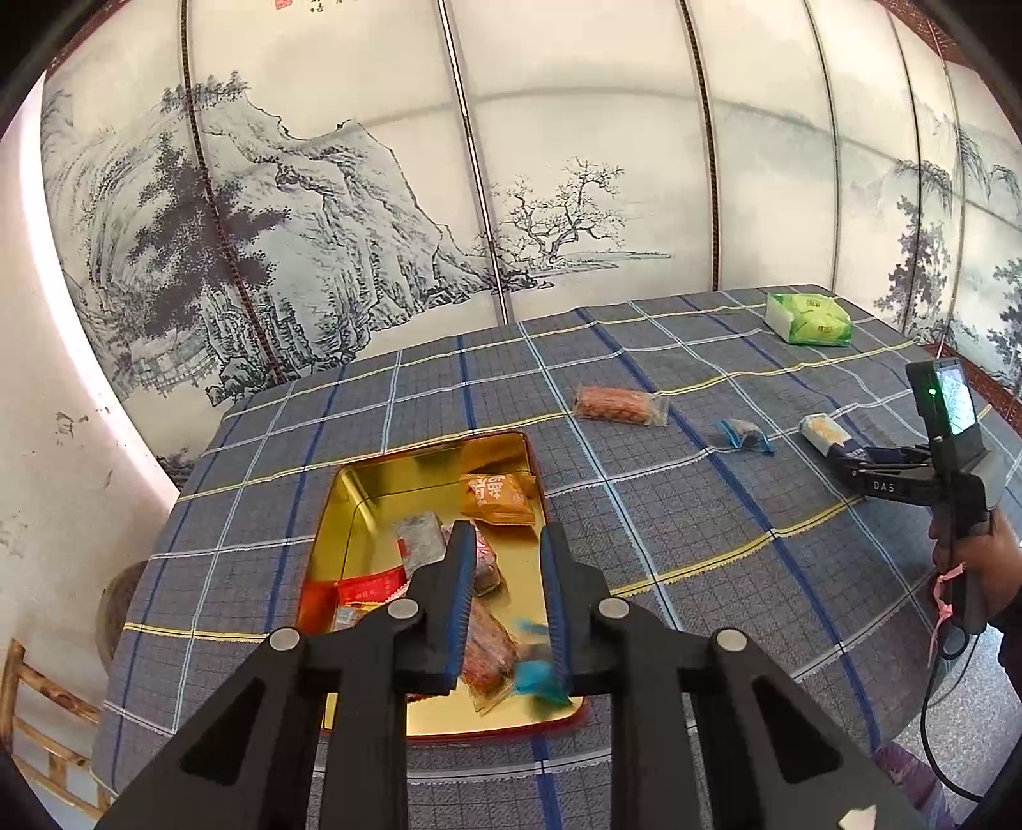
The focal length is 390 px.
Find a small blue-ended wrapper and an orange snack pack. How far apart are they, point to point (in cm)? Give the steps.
Small blue-ended wrapper: at (743, 433), depth ≈ 32.8 cm
Orange snack pack: at (495, 500), depth ≈ 30.4 cm
Difference in the image plane ≈ 24.0 cm
Depth difference = 32.8 - 30.4 = 2.4 cm
Total distance = √(difference in the image plane² + depth difference²) = √(24.0² + 2.4²) = 24.1 cm
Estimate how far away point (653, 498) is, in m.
0.32
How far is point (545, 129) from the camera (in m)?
0.57
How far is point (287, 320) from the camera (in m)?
0.68
